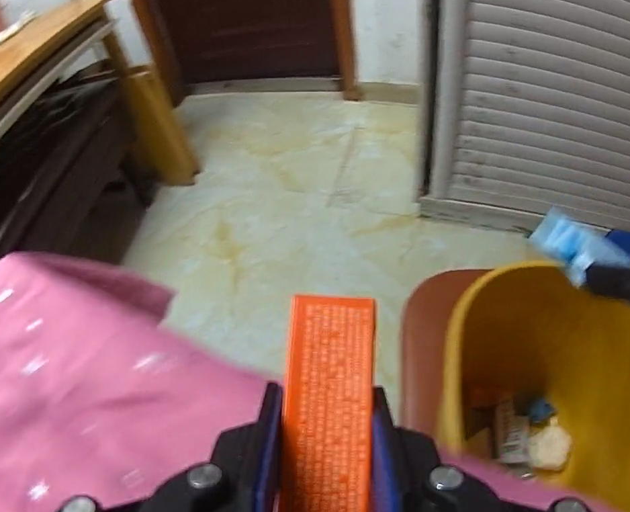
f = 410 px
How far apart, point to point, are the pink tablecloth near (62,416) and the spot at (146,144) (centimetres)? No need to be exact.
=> 125
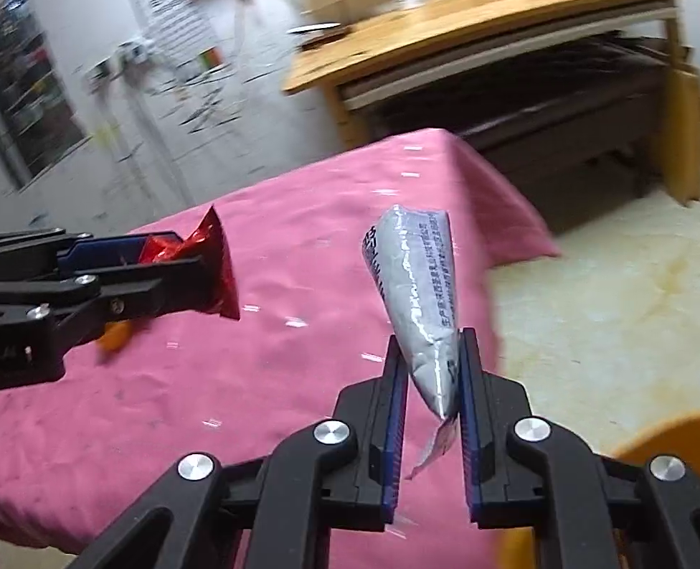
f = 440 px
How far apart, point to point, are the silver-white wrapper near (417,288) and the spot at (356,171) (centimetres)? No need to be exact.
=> 32
